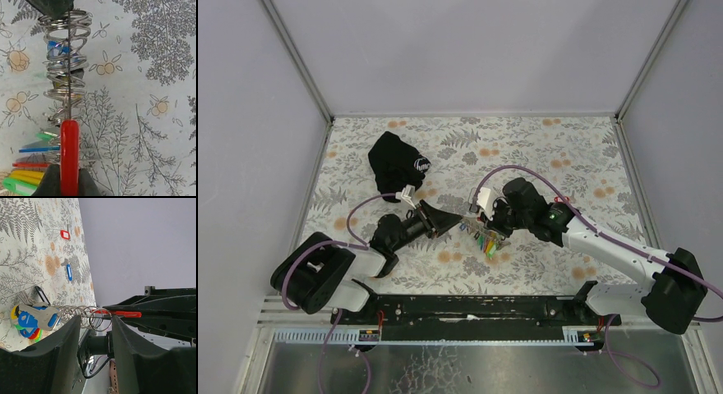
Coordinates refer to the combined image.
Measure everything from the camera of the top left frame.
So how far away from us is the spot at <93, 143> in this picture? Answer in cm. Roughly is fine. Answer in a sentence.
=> Along the camera's viewing axis, the spot at <93, 143> is 28 centimetres out.
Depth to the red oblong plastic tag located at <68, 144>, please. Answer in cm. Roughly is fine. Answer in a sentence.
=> Looking through the camera, the red oblong plastic tag located at <68, 144> is about 11 centimetres away.
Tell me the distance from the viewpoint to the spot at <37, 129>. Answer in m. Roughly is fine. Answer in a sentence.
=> In camera coordinates, the spot at <37, 129> has a depth of 0.27 metres.
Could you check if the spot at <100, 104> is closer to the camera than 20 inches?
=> Yep.
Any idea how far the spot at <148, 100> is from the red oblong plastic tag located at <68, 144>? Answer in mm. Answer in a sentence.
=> Measured in 3D, the distance from the spot at <148, 100> to the red oblong plastic tag located at <68, 144> is 201 millimetres.
